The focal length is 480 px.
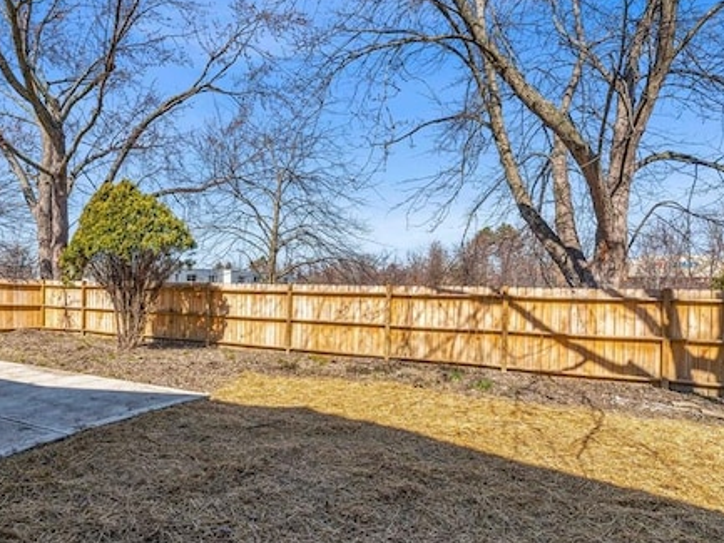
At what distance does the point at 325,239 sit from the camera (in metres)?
15.1

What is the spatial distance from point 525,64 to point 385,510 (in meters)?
7.30

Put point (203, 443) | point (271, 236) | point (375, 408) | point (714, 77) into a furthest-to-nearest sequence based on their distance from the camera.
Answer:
point (271, 236)
point (714, 77)
point (375, 408)
point (203, 443)

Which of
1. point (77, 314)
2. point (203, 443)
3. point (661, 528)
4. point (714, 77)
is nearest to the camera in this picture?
point (661, 528)

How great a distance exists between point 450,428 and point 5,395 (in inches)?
176

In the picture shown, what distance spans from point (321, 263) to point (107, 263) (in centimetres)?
747

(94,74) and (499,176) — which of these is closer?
(499,176)

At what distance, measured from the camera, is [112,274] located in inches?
339

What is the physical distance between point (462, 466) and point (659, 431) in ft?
8.37

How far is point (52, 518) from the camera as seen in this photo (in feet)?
6.72

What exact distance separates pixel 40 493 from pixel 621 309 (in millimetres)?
6969

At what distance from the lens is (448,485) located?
289 cm

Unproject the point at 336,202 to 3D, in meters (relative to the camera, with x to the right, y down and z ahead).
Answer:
(-0.84, -2.08, 14.75)

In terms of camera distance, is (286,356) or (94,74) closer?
(286,356)

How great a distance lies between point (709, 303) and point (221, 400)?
20.0 ft

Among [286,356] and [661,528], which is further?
[286,356]

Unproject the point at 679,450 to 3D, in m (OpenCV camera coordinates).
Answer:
(2.52, 1.45, 4.11)

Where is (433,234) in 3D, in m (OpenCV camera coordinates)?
(1.22, -0.64, 8.71)

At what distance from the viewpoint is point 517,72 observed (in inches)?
289

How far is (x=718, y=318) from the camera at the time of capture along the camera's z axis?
6477mm

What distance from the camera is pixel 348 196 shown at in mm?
14398

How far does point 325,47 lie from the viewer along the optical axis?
7050 millimetres

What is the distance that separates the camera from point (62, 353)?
26.1ft
